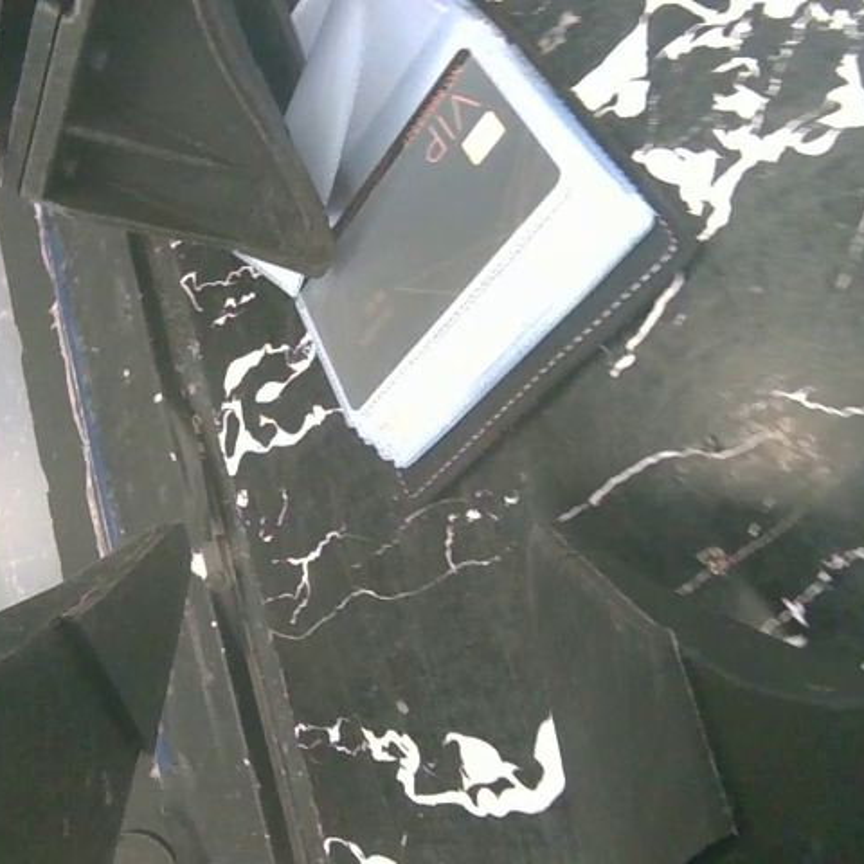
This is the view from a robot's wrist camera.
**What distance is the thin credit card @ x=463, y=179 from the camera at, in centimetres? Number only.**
19.5

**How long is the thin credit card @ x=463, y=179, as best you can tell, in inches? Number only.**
3.3

